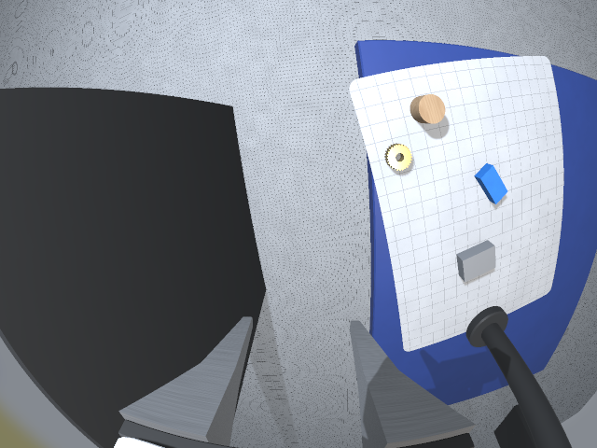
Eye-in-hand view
1. How much greater is the camera distance to the gear @ (x=402, y=160) than to the cylinder @ (x=427, y=109) in centimeters? Roughly is fine.
4
2. What's the distance between the cylinder @ (x=427, y=109) and the gear @ (x=402, y=160) in centimeters? Roughly is fine.
7
3. How far away does the block @ (x=491, y=183) sit from the point where this was shot in centimeters? Roughly is fine.
30
4. What is the distance between the camera and the surface at (x=423, y=92) in centimeters? Roughly is fine.
28
5. How far off is the surface at (x=459, y=374) from whoever took this picture in centimeters? Roughly is fine.
47
6. I'm wondering how far the block @ (x=491, y=183) is from the surface at (x=152, y=373). In centimeters, please. Roughly is fine.
57
7. Farther one, the surface at (x=152, y=373) or the surface at (x=432, y=330)?
surface at (x=432, y=330)
